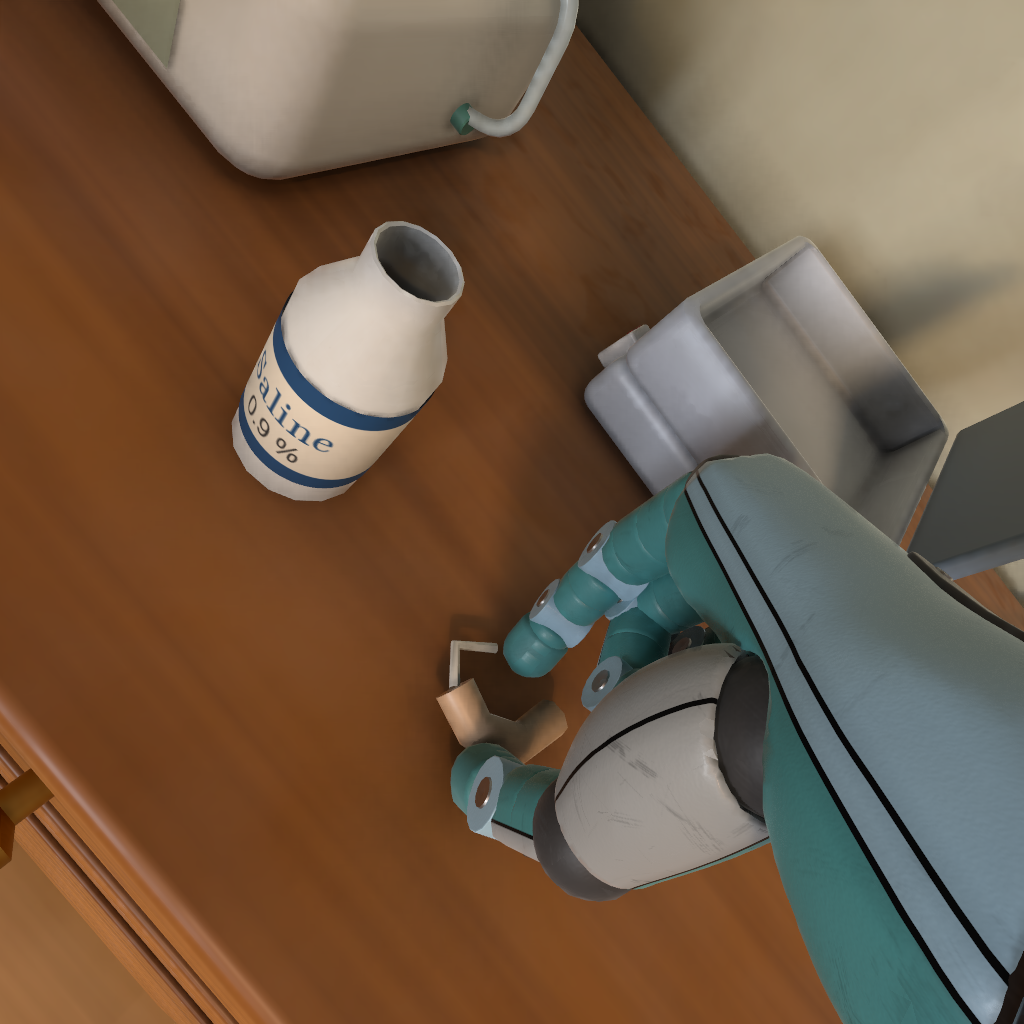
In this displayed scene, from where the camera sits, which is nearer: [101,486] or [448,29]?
[101,486]

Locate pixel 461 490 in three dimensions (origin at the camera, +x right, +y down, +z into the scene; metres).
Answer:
(-0.017, -0.007, 0.231)

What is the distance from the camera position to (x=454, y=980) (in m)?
0.168

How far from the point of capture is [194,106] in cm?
21.2

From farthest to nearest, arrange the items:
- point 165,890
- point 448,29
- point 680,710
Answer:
1. point 448,29
2. point 165,890
3. point 680,710

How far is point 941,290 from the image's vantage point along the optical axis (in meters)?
0.409

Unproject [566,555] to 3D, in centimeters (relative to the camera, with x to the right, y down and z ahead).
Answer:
(2.0, 1.6, 24.5)

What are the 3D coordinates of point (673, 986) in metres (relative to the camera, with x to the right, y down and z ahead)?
(0.047, 0.139, 0.200)

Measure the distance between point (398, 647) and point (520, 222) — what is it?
0.688ft

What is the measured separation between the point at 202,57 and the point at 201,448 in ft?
0.380

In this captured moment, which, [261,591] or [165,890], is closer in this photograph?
[165,890]

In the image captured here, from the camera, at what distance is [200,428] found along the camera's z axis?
0.189 metres

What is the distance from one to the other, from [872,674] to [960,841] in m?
0.019

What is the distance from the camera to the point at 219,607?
0.567 feet

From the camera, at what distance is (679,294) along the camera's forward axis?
366 mm

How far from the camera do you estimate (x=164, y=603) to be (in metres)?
0.166

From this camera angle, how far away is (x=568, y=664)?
22.6 cm

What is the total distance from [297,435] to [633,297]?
0.728ft

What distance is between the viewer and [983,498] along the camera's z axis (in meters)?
0.244

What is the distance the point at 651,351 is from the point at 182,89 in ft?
0.568

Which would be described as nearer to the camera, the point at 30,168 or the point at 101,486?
the point at 101,486

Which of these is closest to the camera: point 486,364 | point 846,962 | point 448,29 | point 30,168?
point 846,962
